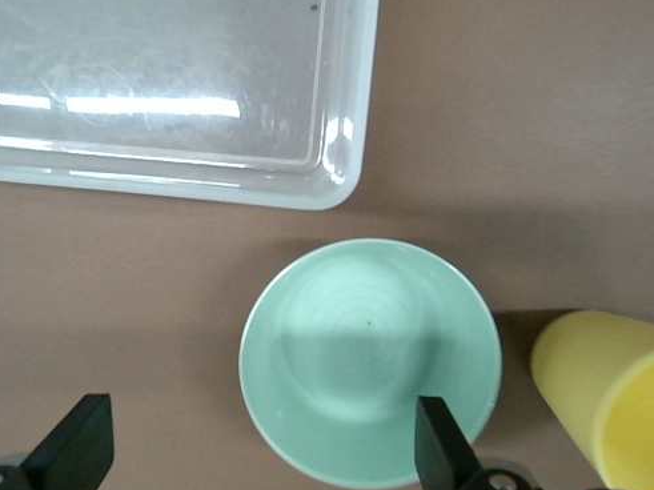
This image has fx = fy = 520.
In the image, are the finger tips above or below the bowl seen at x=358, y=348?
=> below
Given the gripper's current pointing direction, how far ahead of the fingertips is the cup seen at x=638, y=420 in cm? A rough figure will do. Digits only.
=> 7
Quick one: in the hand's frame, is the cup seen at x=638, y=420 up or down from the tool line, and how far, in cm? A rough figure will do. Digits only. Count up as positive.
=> -3
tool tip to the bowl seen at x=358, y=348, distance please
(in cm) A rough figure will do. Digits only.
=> 12
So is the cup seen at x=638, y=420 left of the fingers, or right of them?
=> right
